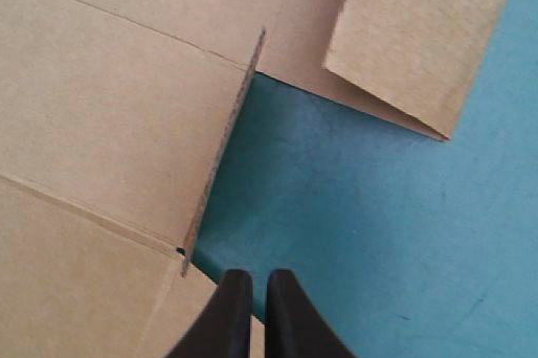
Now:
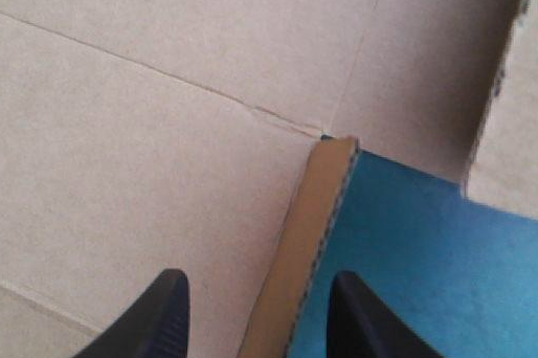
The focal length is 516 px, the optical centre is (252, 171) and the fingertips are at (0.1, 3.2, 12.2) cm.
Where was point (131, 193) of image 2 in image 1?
[114, 110]
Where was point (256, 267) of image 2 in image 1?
[206, 162]
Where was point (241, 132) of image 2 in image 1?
[197, 68]
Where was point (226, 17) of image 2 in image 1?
out of view
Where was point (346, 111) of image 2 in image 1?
[270, 54]
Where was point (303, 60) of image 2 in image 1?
[241, 18]
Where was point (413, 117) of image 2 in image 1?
[313, 58]
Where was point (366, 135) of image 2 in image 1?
[283, 71]
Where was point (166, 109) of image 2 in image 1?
[143, 51]
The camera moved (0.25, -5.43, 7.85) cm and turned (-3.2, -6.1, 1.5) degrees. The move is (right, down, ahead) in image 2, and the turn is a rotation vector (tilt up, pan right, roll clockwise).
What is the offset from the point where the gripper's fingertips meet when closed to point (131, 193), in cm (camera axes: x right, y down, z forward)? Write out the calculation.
In image 1: (114, 110)
Lens distortion: small
With the camera's turn undone = (114, 110) rotated by (3.2, 6.1, -1.5) degrees = (169, 85)
Shift in y = 85 - 193 = -108 px
Pixels from centre = 85 - 171 = -86 px
Depth = (focal length * move down - pixels from centre * move ahead) / shift = (516 * (-5.43) - (-86) * 7.85) / (-108) = (-2801.88 - (-675.1)) / (-108) = -2126.78 / (-108) = 19.7 cm
Right of the camera = (x - centre x) * depth / focal length = (131 - 252) * 19.7 / 516 = -4.6 cm
Down from the camera = (y - centre y) * depth / focal length = (193 - 171) * 19.7 / 516 = 0.8 cm
From the fingertips = (right, down, depth) - fingertips = (-4.6, 0.8, 19.7) - (0.1, 3.2, 12.2) = (-4.7, -2.4, 7.5) cm
Is that point where the fingertips would close? no
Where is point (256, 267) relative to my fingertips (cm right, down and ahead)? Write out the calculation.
In image 1: (206, 162)
Lens distortion: small
With the camera's turn undone = (206, 162) rotated by (3.2, 6.1, -1.5) degrees = (260, 134)
Shift in y = 134 - 267 = -133 px
Pixels from centre = 134 - 171 = -37 px
Depth = (focal length * move down - pixels from centre * move ahead) / shift = (516 * (-5.43) - (-37) * 7.85) / (-133) = (-2801.88 - (-290.45)) / (-133) = -2511.43 / (-133) = 18.9 cm
Right of the camera = (x - centre x) * depth / focal length = (256 - 252) * 18.9 / 516 = 0.1 cm
Down from the camera = (y - centre y) * depth / focal length = (267 - 171) * 18.9 / 516 = 3.5 cm
From the fingertips = (right, down, depth) - fingertips = (0.1, 3.5, 18.9) - (0.1, 3.2, 12.2) = (0.0, 0.3, 6.7) cm
Is that point where the fingertips would close? no
